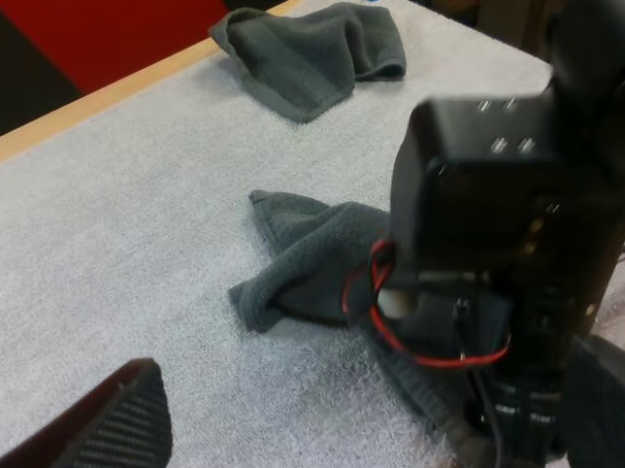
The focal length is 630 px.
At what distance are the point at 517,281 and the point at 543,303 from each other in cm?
1.7

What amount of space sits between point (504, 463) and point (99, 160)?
1.545ft

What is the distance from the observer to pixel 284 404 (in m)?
0.433

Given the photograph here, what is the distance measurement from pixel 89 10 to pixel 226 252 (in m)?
0.593

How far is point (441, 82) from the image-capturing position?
0.688 m

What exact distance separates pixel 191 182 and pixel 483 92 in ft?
1.071

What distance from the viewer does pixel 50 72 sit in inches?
37.80

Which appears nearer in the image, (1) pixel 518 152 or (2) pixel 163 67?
(1) pixel 518 152

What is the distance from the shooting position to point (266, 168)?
0.600 m

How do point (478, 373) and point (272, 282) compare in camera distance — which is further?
point (272, 282)

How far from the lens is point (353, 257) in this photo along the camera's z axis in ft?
1.422

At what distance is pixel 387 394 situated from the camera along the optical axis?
0.436 metres

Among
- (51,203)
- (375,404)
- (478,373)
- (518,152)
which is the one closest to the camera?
(518,152)

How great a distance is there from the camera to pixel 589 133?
0.662 feet

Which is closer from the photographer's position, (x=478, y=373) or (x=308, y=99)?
(x=478, y=373)

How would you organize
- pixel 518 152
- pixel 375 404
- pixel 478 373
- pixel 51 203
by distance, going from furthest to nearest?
1. pixel 51 203
2. pixel 375 404
3. pixel 478 373
4. pixel 518 152

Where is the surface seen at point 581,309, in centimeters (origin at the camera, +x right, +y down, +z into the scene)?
(10.8, 3.0, 24.9)

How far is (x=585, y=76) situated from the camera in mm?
199

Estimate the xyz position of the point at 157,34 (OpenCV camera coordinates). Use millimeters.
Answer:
(-251, -324, 1040)

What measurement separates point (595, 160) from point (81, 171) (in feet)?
1.653

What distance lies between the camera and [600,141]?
20.0 centimetres

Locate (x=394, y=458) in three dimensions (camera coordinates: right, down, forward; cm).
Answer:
(5.3, 14.5, 40.5)

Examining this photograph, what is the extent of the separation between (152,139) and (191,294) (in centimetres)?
20.3
